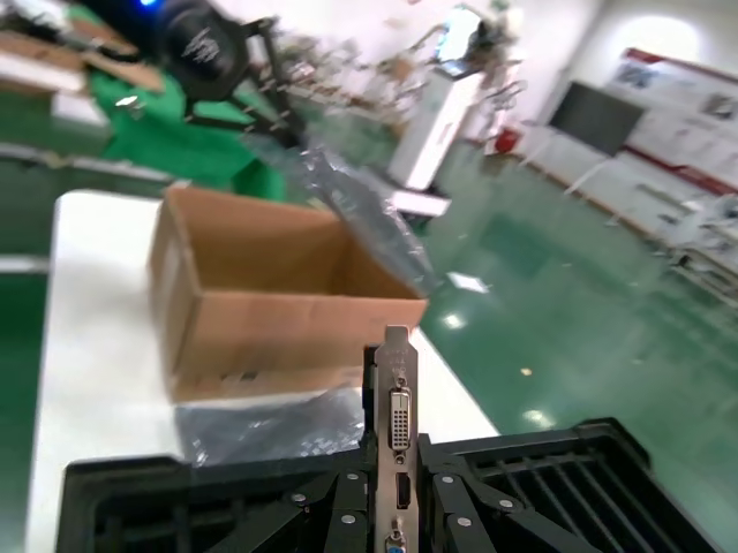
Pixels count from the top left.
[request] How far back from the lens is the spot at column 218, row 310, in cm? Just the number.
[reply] 46.3
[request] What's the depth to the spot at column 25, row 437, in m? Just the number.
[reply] 1.208
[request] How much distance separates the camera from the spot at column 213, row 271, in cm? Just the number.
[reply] 70.7
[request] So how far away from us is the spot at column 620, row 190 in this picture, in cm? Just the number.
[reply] 638.6
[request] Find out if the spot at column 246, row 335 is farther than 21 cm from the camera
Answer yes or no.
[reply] yes
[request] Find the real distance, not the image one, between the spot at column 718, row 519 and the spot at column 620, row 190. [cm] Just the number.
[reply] 536.6
